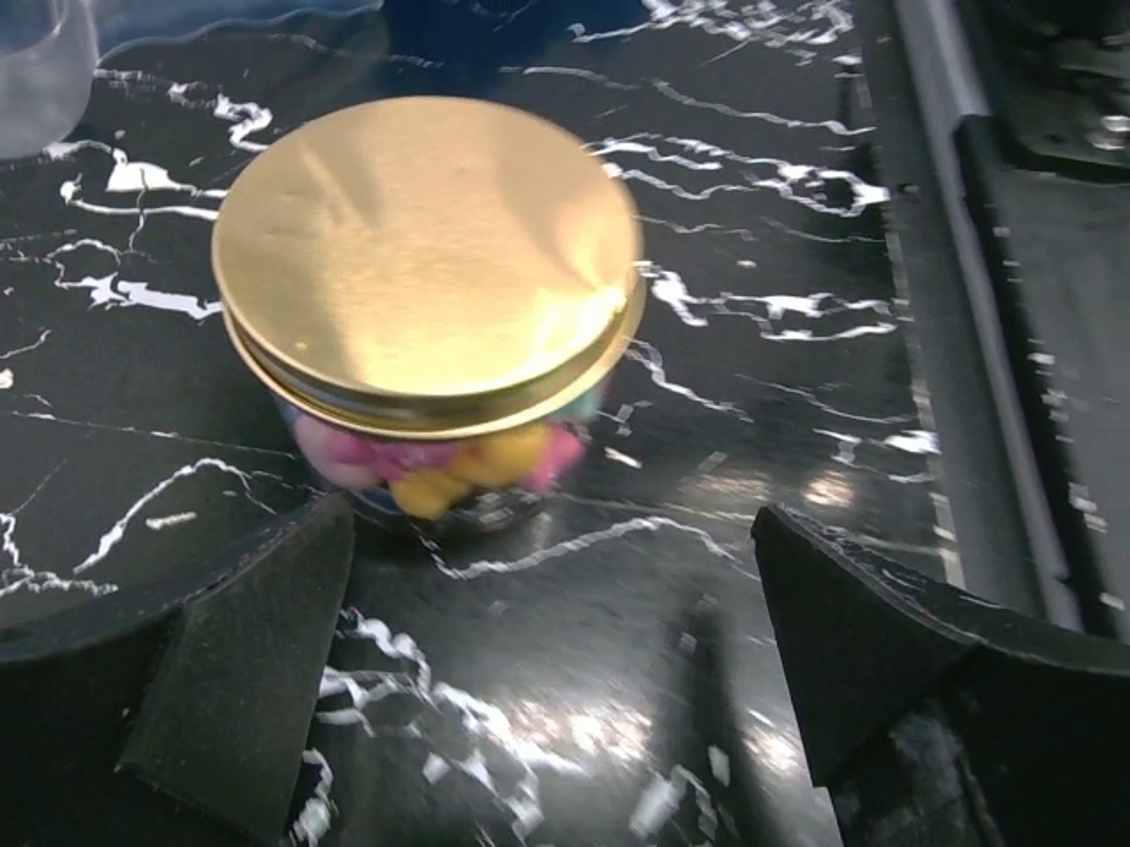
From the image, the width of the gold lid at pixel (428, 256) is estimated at 8 centimeters.
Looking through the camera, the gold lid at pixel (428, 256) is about 13 centimeters away.
